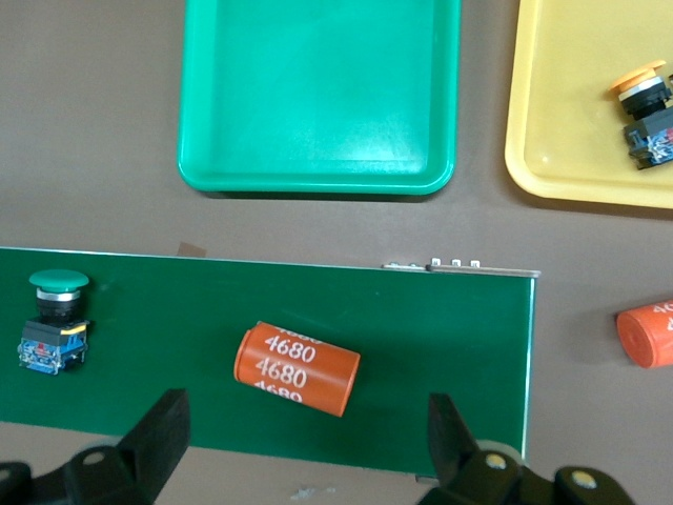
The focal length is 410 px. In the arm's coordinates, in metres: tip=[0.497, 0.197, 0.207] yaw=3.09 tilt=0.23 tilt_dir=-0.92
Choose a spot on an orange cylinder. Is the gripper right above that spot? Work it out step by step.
Orange cylinder: at (307, 370)
Where the gripper would land: (337, 365)
Gap right in the image ≈ -0.017 m
Gap up in the image ≈ -0.003 m
Image right, in the arm's axes = (cos(yaw), sin(yaw)) = (cos(3.09), sin(3.09)) = (-0.999, 0.052)
Image up, in the arm's axes = (-sin(yaw), cos(yaw)) = (-0.052, -0.999)
Move = gap right × image right + gap up × image up = -0.017 × (-0.999, 0.052) + (-0.003) × (-0.052, -0.999) = (0.017, 0.002) m
Target = tip + move = (0.497, 0.197) + (0.017, 0.002) = (0.514, 0.199) m
Length of the move = √(0.017² + 0.002²) = 0.017 m
Lined up (within 0.02 m)? 0.017 < 0.02, so yes
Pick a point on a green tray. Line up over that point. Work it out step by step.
Green tray: at (311, 95)
Where the gripper would land: (337, 365)
Gap right in the image ≈ -0.042 m
Gap up in the image ≈ 0.224 m
Image right, in the arm's axes = (cos(yaw), sin(yaw)) = (cos(3.09), sin(3.09)) = (-0.999, 0.052)
Image up, in the arm's axes = (-sin(yaw), cos(yaw)) = (-0.052, -0.999)
Move = gap right × image right + gap up × image up = -0.042 × (-0.999, 0.052) + 0.224 × (-0.052, -0.999) = (0.030, -0.226) m
Target = tip + move = (0.497, 0.197) + (0.030, -0.226) = (0.527, -0.029) m
Length of the move = √(0.030² + (-0.226)²) = 0.228 m
Already lined up (within 0.02 m)? 0.228 ≥ 0.02, so no
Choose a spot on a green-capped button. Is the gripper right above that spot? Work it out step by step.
Green-capped button: at (53, 281)
Where the gripper would land: (337, 365)
Gap right in the image ≈ -0.240 m
Gap up in the image ≈ 0.052 m
Image right, in the arm's axes = (cos(yaw), sin(yaw)) = (cos(3.09), sin(3.09)) = (-0.999, 0.052)
Image up, in the arm's axes = (-sin(yaw), cos(yaw)) = (-0.052, -0.999)
Move = gap right × image right + gap up × image up = -0.240 × (-0.999, 0.052) + 0.052 × (-0.052, -0.999) = (0.237, -0.064) m
Target = tip + move = (0.497, 0.197) + (0.237, -0.064) = (0.734, 0.133) m
Length of the move = √(0.237² + (-0.064)²) = 0.245 m
Lined up (within 0.02 m)? 0.245 ≥ 0.02, so no
